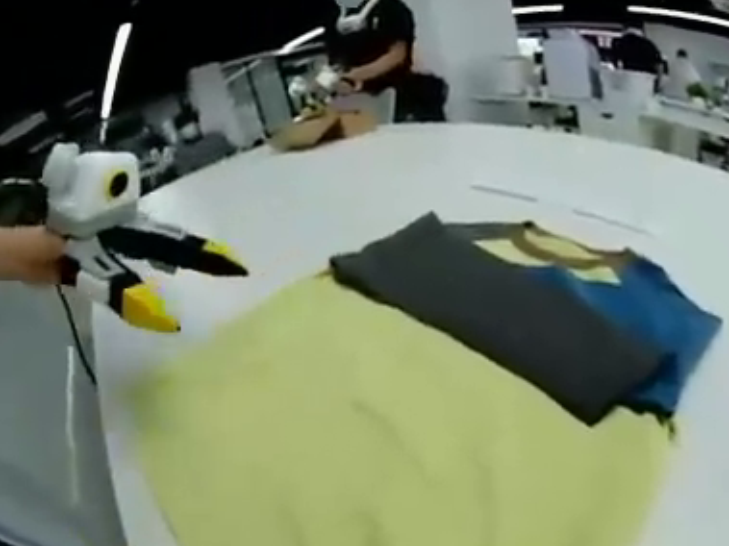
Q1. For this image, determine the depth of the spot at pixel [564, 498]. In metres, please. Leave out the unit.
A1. 0.155

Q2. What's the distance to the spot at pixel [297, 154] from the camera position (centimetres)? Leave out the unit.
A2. 127.2

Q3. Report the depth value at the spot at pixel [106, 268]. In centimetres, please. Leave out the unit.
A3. 27.6

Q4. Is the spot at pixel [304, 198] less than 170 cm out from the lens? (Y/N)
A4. Y

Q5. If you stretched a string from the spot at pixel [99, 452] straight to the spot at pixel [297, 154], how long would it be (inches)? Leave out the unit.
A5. 44.8

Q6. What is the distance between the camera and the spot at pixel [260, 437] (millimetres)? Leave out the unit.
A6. 234

